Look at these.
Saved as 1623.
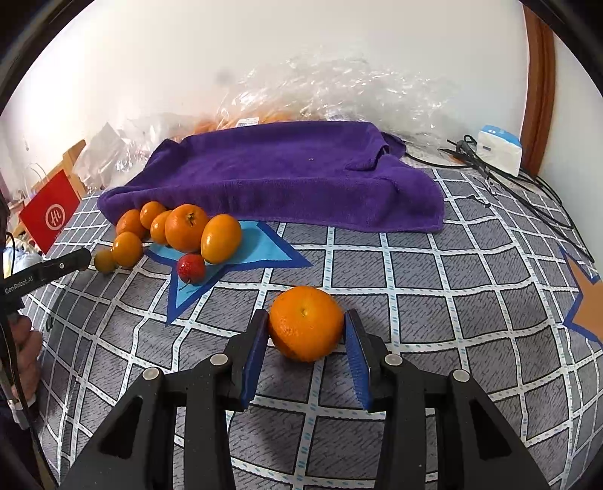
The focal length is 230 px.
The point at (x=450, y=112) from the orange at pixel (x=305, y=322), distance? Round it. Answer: About 0.53 m apart.
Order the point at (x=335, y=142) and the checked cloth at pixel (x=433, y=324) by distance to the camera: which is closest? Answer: The checked cloth at pixel (x=433, y=324) is closer.
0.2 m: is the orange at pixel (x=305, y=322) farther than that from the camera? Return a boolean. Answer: False
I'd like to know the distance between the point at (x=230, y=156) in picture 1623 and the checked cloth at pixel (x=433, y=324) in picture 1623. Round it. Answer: Roughly 0.34 m in a straight line.
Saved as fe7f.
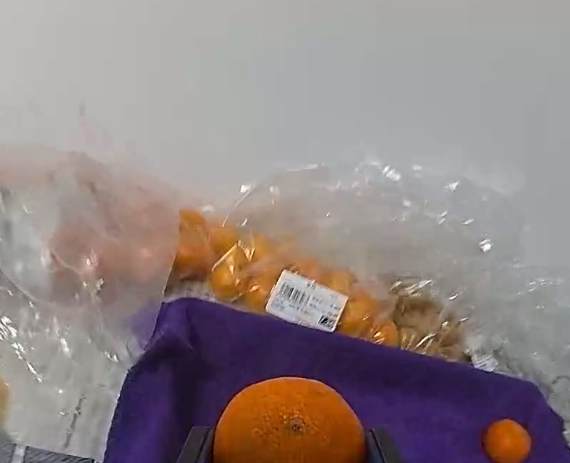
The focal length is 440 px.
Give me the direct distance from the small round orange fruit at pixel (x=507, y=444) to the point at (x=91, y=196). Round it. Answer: Just about 0.35 m.
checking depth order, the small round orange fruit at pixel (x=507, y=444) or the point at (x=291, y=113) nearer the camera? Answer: The small round orange fruit at pixel (x=507, y=444), I think.
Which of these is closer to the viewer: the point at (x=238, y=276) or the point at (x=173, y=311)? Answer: That's the point at (x=173, y=311).
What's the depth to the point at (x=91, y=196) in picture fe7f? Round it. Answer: 0.28 m, roughly.
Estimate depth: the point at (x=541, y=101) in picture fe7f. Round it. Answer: I'd estimate 0.39 m.
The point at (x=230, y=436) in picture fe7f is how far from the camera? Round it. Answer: Depth: 0.10 m.
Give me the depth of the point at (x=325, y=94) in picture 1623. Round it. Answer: Roughly 0.36 m from the viewpoint.
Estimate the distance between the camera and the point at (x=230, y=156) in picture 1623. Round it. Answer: About 0.32 m.
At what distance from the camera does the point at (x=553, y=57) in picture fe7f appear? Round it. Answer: 0.37 m or so.
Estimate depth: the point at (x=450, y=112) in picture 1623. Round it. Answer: About 0.36 m.
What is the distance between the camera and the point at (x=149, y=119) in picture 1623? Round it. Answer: The camera is 0.35 m from the point at (x=149, y=119) in picture 1623.
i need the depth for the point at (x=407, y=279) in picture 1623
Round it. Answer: Roughly 0.15 m.
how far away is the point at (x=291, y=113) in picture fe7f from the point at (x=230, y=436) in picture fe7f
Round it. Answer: roughly 0.33 m
